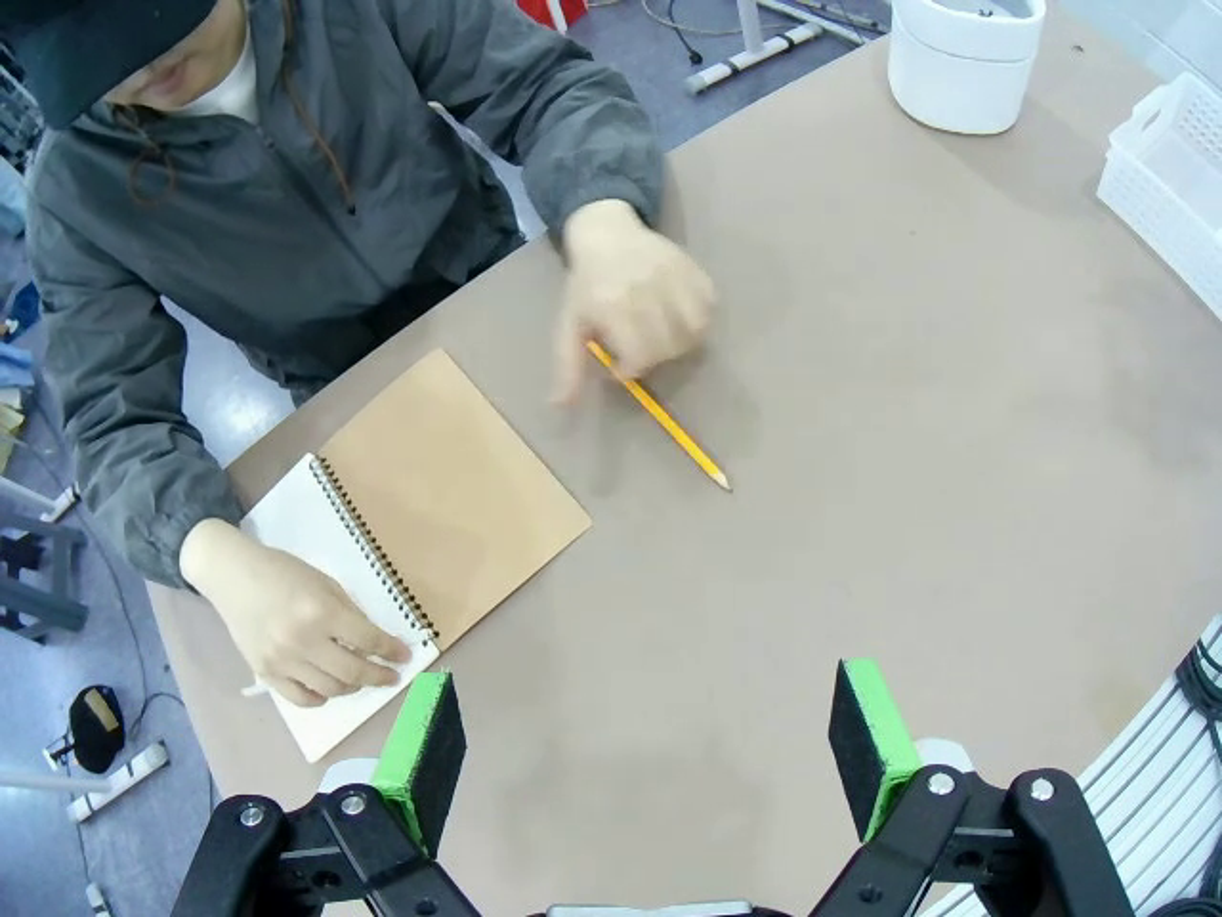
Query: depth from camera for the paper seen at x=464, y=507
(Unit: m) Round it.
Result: 0.50 m
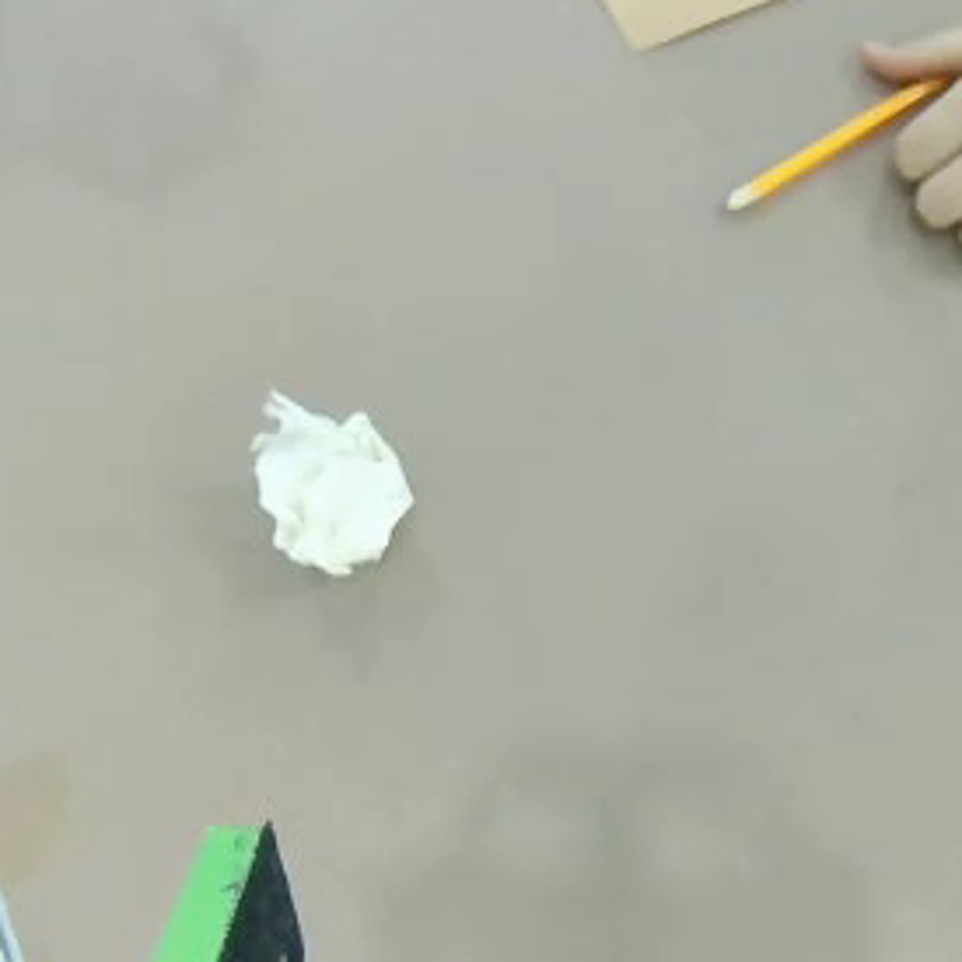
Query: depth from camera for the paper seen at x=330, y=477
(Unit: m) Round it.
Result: 0.43 m
